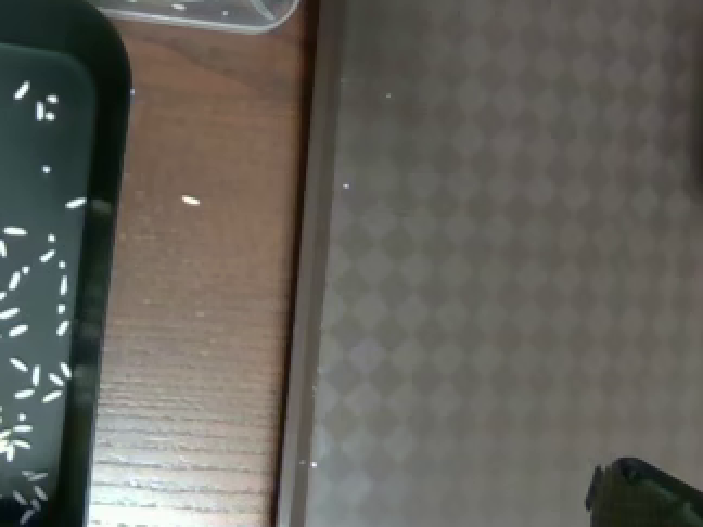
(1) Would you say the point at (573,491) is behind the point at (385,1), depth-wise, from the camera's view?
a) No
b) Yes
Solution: b
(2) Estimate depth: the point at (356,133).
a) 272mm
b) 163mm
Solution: a
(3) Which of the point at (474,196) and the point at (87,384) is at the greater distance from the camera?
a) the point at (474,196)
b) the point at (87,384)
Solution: a
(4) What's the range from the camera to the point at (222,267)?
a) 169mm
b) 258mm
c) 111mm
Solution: b
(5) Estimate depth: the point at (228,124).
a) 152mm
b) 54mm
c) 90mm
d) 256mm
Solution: d
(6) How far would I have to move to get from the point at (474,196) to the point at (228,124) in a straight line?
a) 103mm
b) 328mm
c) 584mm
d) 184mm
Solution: a
